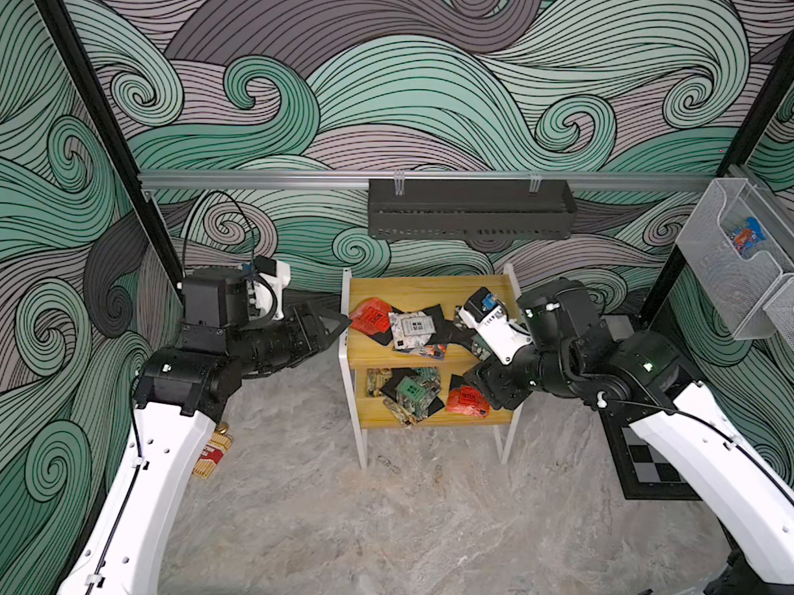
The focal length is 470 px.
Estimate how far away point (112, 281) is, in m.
0.92
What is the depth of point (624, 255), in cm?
114.6
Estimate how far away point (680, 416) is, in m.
0.41
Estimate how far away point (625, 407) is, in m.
0.43
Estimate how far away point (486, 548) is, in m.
0.86
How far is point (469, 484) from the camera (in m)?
0.94
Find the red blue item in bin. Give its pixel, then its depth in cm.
(744, 238), 85.3 cm
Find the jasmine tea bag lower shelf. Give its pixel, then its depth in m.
(411, 395), 0.864 m
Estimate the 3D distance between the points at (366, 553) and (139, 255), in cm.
78.3
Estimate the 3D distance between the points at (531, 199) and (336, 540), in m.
0.77
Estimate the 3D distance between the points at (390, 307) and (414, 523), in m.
0.41
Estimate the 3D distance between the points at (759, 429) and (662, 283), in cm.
42.6
